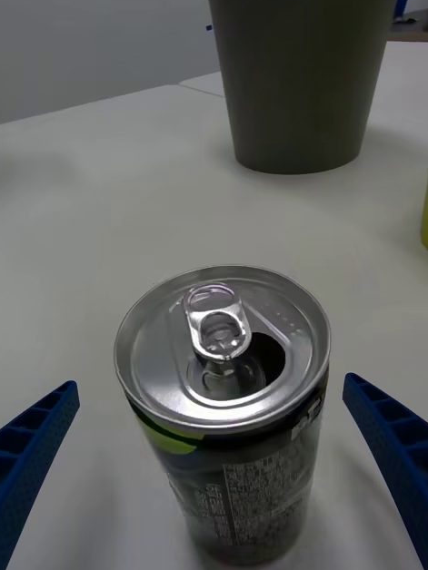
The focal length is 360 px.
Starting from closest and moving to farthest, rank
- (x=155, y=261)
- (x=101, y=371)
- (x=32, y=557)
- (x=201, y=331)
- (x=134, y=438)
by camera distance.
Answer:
(x=201, y=331)
(x=32, y=557)
(x=134, y=438)
(x=101, y=371)
(x=155, y=261)

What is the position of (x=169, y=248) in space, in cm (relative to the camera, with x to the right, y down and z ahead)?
(-3.8, -3.1, 30.4)

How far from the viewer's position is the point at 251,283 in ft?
0.321

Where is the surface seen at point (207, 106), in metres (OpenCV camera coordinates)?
(-0.012, -0.334, 0.665)

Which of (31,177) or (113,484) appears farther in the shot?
(31,177)

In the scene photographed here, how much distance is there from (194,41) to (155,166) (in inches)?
34.12

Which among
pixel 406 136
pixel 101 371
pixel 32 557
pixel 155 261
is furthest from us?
pixel 406 136

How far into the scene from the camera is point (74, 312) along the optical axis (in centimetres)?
24.6

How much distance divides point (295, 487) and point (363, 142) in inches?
17.73

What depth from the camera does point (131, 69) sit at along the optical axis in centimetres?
103.2

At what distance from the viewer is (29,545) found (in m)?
0.136

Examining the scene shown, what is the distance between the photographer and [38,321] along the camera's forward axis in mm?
241

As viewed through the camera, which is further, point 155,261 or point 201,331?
point 155,261

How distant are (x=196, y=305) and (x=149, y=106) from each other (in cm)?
73.5

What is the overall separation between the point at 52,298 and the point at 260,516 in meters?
0.217

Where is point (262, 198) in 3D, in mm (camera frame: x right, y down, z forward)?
(48, -88, 362)

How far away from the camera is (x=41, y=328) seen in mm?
236

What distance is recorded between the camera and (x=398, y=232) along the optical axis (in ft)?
0.950

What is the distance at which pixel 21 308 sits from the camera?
0.836 feet

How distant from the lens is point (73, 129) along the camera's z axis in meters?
0.640

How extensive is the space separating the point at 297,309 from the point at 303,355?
0.014m

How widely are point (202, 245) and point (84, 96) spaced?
93.5cm

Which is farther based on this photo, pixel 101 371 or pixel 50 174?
pixel 50 174
